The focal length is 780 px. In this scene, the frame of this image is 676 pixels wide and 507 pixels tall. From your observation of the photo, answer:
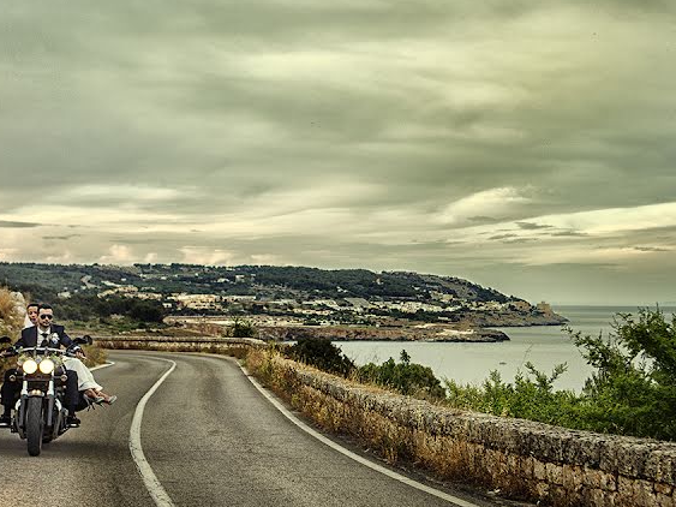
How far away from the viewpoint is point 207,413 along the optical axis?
16.1 m

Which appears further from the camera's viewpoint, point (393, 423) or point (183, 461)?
point (393, 423)

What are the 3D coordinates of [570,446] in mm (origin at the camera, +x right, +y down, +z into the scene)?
(2327, 1929, 8079)

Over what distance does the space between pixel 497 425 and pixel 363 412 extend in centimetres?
453

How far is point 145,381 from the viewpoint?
24.3m

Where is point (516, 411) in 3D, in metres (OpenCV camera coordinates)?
(3.00, 2.65, 13.49)

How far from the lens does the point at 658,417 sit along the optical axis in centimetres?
921

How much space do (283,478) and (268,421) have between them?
6.24m

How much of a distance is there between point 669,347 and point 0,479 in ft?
24.1

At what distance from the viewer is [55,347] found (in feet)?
35.2

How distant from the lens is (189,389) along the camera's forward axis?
22.0 meters

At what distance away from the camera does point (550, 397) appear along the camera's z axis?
13.6m

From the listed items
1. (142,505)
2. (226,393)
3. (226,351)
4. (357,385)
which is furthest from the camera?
(226,351)

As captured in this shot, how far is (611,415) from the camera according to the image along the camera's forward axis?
31.8 feet

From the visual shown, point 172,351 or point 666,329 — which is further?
point 172,351

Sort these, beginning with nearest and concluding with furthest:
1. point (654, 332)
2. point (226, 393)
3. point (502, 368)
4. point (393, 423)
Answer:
point (654, 332) → point (393, 423) → point (226, 393) → point (502, 368)

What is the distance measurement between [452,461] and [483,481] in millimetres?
595

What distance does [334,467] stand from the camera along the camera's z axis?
10047 mm

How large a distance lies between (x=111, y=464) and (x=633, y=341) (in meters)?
6.39

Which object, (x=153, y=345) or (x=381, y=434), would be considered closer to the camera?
(x=381, y=434)

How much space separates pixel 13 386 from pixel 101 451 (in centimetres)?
149

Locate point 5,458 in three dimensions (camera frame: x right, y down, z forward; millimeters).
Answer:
(-4105, 2528, 9523)

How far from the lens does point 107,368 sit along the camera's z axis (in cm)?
3044
